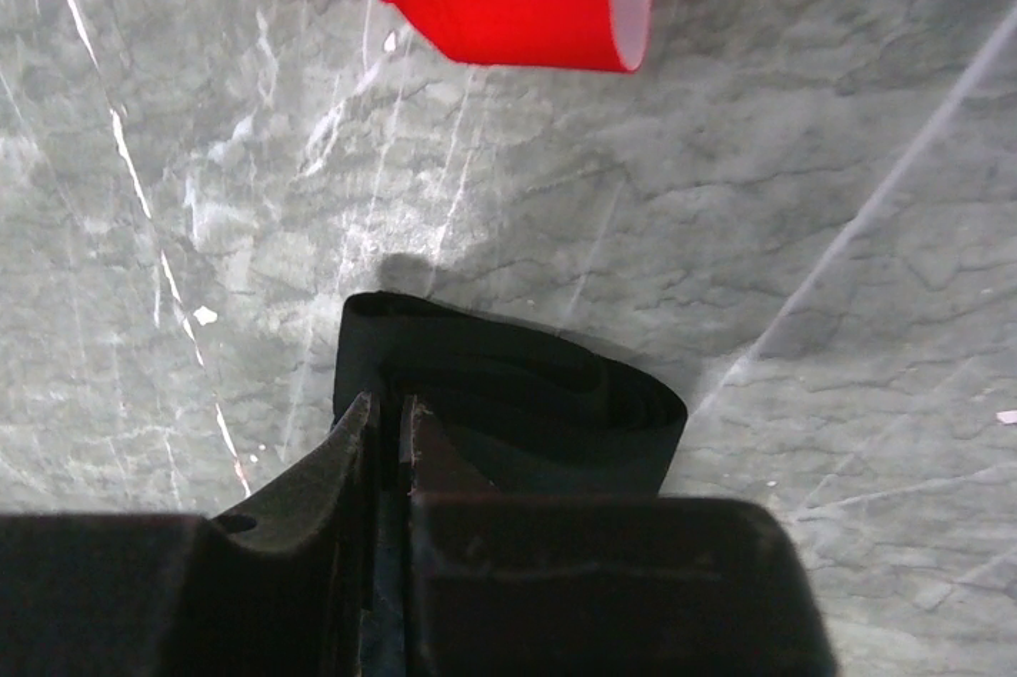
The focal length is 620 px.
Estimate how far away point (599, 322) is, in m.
0.147
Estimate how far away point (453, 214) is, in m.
0.146
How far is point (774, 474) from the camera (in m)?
0.153
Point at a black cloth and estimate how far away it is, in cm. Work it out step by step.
Location: (564, 423)
Edge pixels: (338, 350), (670, 460)
Apparent size = √((670 - 338)² + (460 - 350)²) = 350 px
True size ≈ 9.1 cm
Depth = focal length · true size / apparent size = 620 · 9.1 / 350 = 16.1 cm
